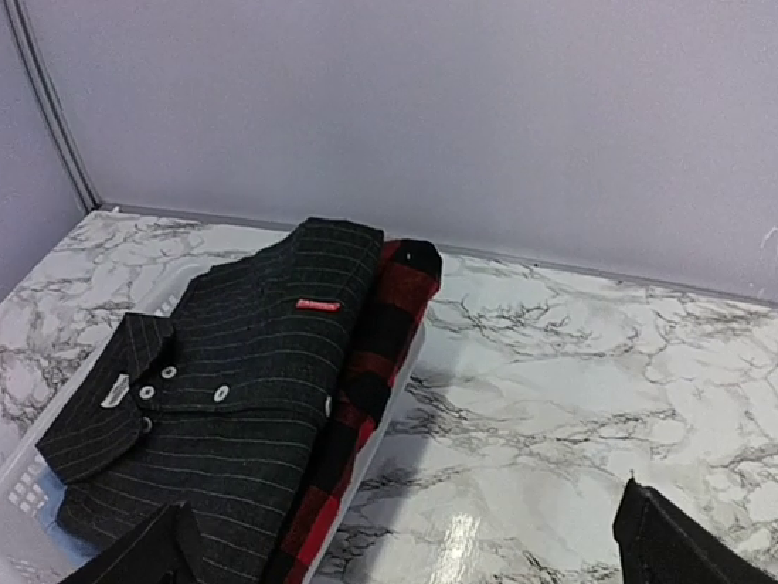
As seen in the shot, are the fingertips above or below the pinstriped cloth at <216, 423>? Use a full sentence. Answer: In the shot, the fingertips are below the pinstriped cloth at <216, 423>.
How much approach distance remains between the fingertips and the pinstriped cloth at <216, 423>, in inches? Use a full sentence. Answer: The forward distance from the fingertips along the gripper's axis to the pinstriped cloth at <216, 423> is 5.5 inches.
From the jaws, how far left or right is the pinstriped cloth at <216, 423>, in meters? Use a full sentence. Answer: Centering the tool tip on the pinstriped cloth at <216, 423> calls for a sideways translation of 0.103 meters to the left.
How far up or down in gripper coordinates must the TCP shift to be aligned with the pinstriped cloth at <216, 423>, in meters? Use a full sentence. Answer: The gripper's vertical error to the pinstriped cloth at <216, 423>, expressed in its own frame, is 0.096 meters down.
